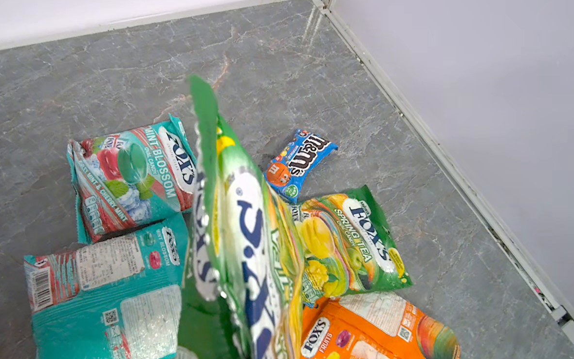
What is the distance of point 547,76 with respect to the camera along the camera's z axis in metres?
0.47

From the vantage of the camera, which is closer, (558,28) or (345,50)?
(558,28)

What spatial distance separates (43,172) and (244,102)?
276 millimetres

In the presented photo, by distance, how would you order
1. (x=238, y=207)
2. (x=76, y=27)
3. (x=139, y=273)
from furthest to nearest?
(x=76, y=27) → (x=139, y=273) → (x=238, y=207)

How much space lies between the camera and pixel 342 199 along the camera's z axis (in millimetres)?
420

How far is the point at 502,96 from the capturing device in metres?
0.51

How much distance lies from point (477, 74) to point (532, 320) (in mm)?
321

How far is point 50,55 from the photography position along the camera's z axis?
0.44m

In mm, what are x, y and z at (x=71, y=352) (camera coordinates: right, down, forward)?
(-187, 141, 252)

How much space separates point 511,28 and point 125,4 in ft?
1.81

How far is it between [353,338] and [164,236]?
0.712ft

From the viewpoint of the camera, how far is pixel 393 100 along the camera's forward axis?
588mm

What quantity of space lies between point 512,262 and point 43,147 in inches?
24.32

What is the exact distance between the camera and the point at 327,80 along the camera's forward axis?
556 millimetres

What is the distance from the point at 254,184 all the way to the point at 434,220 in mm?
420

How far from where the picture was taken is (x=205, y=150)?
0.09m

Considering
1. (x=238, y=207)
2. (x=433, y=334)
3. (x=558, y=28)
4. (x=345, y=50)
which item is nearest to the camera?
(x=238, y=207)

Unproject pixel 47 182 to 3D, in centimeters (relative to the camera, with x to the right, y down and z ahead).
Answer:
(-27.9, 0.4, 35.0)

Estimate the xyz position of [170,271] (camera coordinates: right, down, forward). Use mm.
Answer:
(-120, 88, 315)

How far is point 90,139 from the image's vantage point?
0.37 meters

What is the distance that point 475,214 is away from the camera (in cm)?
50.1

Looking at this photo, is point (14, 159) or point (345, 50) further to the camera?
point (345, 50)

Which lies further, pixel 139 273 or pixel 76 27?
pixel 76 27
